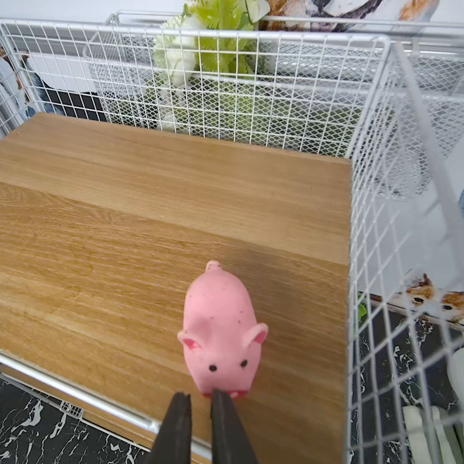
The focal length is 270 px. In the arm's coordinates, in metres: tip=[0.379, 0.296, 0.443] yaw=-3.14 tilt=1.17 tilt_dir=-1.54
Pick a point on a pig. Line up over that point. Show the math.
Pig: pixel (220, 331)
Where the gripper would land: (203, 405)
Gap right in the image ≈ 0.007 m
Gap up in the image ≈ 0.018 m
Image right, in the arm's axes = (cos(yaw), sin(yaw)) = (cos(-3.14), sin(-3.14)) = (-1.000, -0.002)
Image up, in the arm's axes = (-sin(yaw), cos(yaw)) = (0.002, -1.000)
Move = gap right × image right + gap up × image up = 0.007 × (-1.000, -0.002) + 0.018 × (0.002, -1.000) = (-0.007, -0.018) m
Target = tip + move = (0.379, 0.296) + (-0.007, -0.018) = (0.372, 0.278) m
Length of the move = √((-0.007)² + (-0.018)²) = 0.019 m
Already lined up (within 0.02 m)? 0.019 < 0.02, so yes
